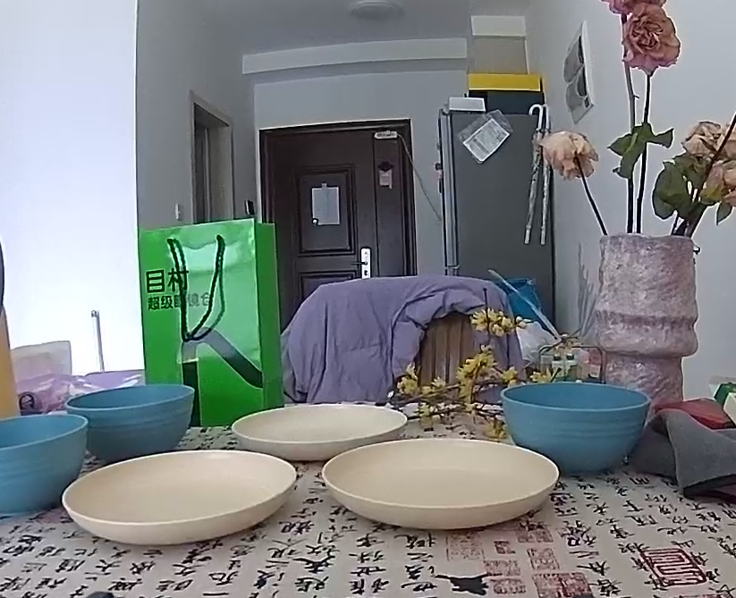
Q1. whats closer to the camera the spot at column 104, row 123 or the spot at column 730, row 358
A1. spot at column 730, row 358

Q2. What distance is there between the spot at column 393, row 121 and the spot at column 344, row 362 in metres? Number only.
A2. 4.03

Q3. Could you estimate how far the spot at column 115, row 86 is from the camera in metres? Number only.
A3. 3.03

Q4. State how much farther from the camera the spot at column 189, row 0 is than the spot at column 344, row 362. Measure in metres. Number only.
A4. 2.25

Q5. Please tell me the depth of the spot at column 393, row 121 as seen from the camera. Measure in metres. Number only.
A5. 5.20

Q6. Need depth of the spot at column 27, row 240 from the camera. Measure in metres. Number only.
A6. 3.09

